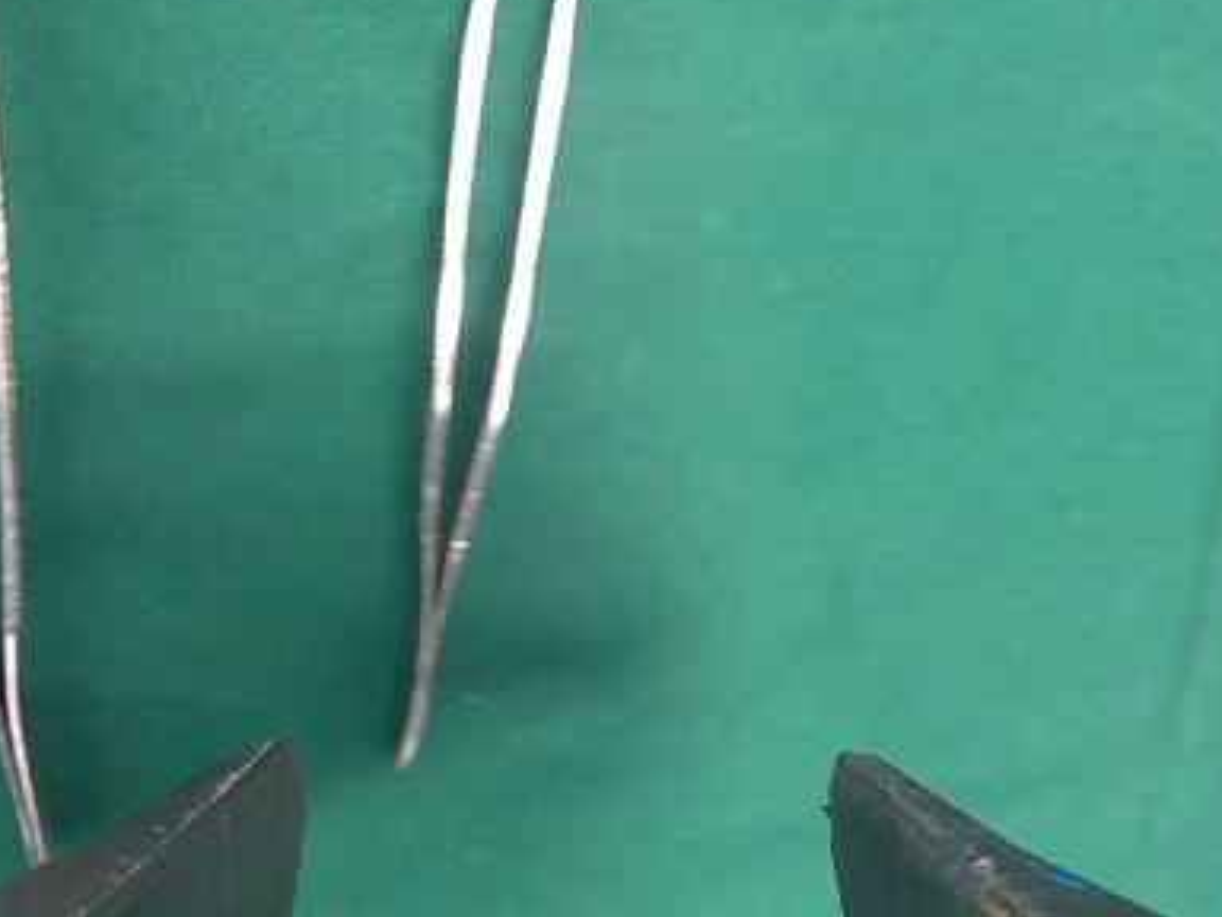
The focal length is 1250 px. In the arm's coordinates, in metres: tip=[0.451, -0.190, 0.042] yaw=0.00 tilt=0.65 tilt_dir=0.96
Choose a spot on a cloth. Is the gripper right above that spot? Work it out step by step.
Cloth: at (1077, 313)
Going straight down, the gripper lands at: (511, 720)
Error right in the picture ≈ 0.083 m
Error up in the picture ≈ 0.050 m
Picture right, in the arm's axes = (cos(yaw), sin(yaw)) = (cos(0.00), sin(0.00)) = (1.000, 0.000)
Picture up, in the arm's axes = (-sin(yaw), cos(yaw)) = (0.000, 1.000)
Move = error right × picture right + error up × picture up = 0.083 × (1.000, 0.000) + 0.050 × (0.000, 1.000) = (0.083, 0.050) m
Target = tip + move = (0.451, -0.190) + (0.083, 0.050) = (0.534, -0.140) m
Length of the move = √(0.083² + 0.050²) = 0.097 m
Lined up (within 0.02 m)? 0.097 ≥ 0.02, so no
